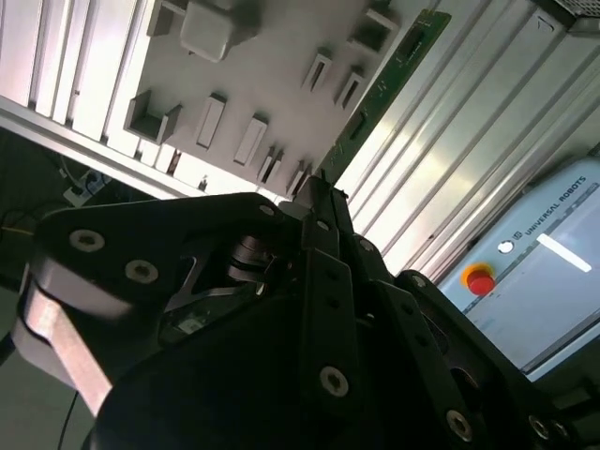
1. Pixel x=289, y=37 vs pixel x=45, y=205, which is nearer the lens?
Pixel x=289, y=37.
2. Pixel x=95, y=137 or pixel x=91, y=217, which one's closer?
Pixel x=91, y=217.
3. Can you tell if pixel x=113, y=307 is closer to the camera than pixel x=484, y=90? Answer yes or no.
Yes.
4. Depth to pixel x=303, y=92, please. Round it.
15 inches.
5. How long would a straight line from pixel x=484, y=90 to pixel x=45, y=205 be? Round it.
62 inches.
